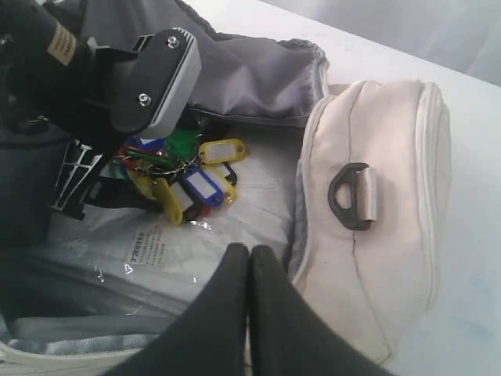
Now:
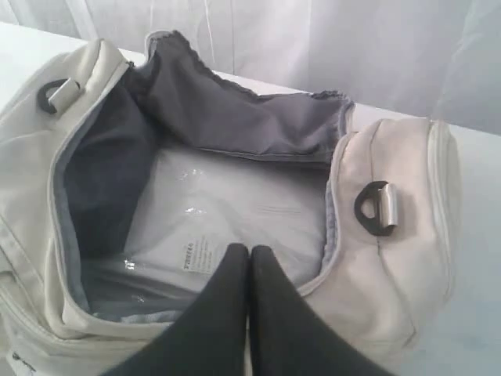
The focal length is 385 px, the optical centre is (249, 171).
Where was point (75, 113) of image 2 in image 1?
hidden
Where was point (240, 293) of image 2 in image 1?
on the gripper
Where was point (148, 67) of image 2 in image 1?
out of view
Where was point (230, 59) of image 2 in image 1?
out of view
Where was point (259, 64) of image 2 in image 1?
out of view
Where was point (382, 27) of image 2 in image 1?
out of view
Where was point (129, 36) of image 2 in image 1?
out of view
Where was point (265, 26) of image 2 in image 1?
out of view
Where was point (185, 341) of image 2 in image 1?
on the gripper
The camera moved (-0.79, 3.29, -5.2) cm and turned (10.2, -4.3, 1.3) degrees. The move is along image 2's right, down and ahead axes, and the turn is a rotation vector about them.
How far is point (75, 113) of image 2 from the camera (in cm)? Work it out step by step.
Match in image 1: hidden, so can't triangulate
Depth by eye ≈ 38.4 cm
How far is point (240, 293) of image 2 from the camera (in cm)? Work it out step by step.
Match in image 1: it moves with the camera, so can't triangulate
Depth by eye ≈ 8.8 cm
